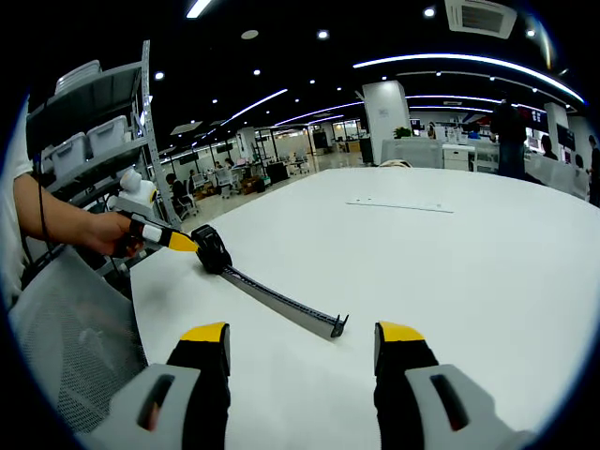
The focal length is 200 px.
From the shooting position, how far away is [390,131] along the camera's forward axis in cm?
430.9

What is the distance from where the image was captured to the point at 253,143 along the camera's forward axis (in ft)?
18.077

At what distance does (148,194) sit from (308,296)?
0.320 meters

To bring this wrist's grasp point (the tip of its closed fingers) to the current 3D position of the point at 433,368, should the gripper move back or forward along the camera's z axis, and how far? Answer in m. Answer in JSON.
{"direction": "back", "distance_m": 0.079}

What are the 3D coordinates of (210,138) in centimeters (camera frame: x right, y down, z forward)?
(-289.1, -290.2, 520.8)

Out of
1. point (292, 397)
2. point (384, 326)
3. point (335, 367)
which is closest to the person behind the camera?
point (384, 326)

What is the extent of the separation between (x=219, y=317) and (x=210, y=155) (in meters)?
6.322

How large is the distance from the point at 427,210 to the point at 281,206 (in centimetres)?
44.0

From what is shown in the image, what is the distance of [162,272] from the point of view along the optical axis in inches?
15.09

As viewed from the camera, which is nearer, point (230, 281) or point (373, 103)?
point (230, 281)

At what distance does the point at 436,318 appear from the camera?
6.49 inches

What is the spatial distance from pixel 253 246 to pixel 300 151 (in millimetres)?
5540

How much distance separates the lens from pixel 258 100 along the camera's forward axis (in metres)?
4.431

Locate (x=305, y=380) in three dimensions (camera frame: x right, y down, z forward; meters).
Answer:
(0.002, 0.135, 0.143)

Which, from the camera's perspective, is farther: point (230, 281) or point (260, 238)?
point (260, 238)

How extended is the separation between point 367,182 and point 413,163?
0.541 meters

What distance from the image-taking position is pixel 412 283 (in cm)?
22.3

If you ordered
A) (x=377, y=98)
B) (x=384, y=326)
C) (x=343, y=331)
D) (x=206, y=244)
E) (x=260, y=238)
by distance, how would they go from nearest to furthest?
1. (x=384, y=326)
2. (x=343, y=331)
3. (x=206, y=244)
4. (x=260, y=238)
5. (x=377, y=98)

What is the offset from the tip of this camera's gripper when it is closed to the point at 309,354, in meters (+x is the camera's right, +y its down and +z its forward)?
(0.002, 0.060, 0.044)

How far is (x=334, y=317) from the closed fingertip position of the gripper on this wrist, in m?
0.096

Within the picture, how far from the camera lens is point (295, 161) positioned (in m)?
5.408

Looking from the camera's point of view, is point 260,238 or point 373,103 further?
point 373,103

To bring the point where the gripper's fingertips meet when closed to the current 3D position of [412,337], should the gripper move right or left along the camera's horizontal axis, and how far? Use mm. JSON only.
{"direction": "right", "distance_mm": 49}

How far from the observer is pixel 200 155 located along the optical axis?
5216mm

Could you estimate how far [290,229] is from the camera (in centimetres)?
46.2

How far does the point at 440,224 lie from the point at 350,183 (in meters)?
0.475

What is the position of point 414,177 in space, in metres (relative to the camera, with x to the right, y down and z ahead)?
(0.445, -0.215, 0.683)
